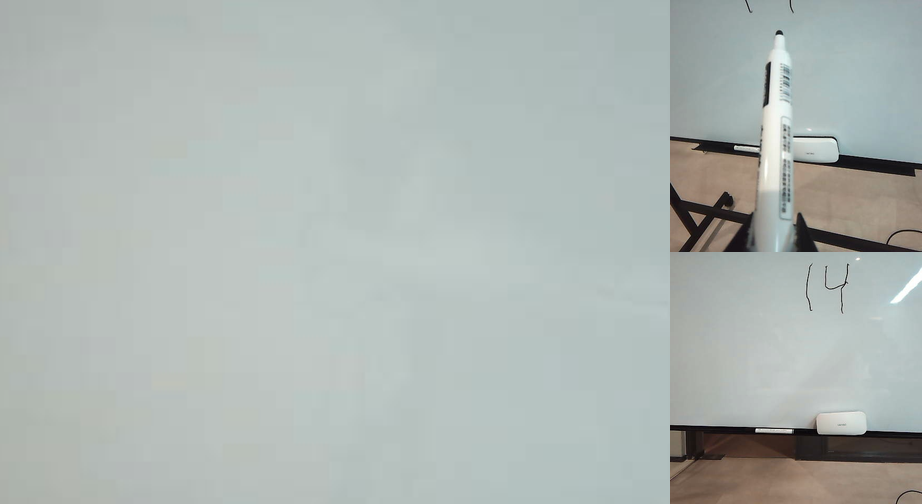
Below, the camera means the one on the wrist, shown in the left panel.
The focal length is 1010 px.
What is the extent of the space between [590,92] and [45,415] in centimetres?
36.3

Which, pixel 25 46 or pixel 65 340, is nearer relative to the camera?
pixel 25 46

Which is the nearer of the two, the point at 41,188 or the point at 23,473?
the point at 41,188

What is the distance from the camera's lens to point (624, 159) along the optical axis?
53.0 centimetres

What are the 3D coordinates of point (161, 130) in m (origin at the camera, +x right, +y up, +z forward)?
(-0.092, 0.064, 0.547)

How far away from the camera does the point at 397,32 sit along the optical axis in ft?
1.704

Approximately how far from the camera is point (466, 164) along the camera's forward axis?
21.16 inches

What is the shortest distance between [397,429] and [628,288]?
15.5 centimetres

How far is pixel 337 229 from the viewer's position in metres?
0.555

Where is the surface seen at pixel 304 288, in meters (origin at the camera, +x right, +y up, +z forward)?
(-0.018, -0.021, 0.568)

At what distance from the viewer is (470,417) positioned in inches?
23.03

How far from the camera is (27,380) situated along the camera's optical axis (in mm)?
599

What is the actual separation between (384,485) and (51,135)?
277 millimetres

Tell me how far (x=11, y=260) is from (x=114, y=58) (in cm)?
13.1

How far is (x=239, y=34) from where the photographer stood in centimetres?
52.7

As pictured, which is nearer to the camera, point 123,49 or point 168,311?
point 123,49

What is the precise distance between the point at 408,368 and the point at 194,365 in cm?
12.5

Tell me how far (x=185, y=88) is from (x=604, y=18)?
21.4 cm

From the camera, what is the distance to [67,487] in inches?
24.42

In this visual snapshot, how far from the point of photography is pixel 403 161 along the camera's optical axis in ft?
1.771

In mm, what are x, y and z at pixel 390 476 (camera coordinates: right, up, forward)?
(34, -135, 601)
